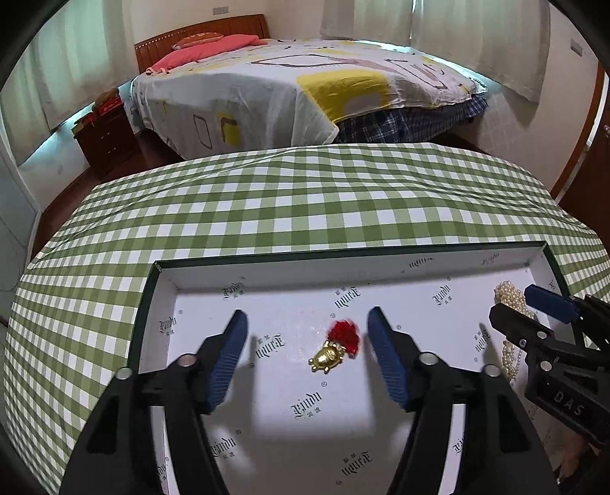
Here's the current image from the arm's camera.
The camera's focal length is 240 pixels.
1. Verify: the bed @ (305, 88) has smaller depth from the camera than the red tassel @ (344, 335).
No.
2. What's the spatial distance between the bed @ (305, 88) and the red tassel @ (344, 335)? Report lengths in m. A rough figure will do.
0.32 m.
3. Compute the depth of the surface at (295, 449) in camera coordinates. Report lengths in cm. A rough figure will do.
10 cm.
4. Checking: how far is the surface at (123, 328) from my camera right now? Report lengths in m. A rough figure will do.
0.14 m.
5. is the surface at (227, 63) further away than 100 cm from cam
No.
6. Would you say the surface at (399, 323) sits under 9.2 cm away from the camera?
No.
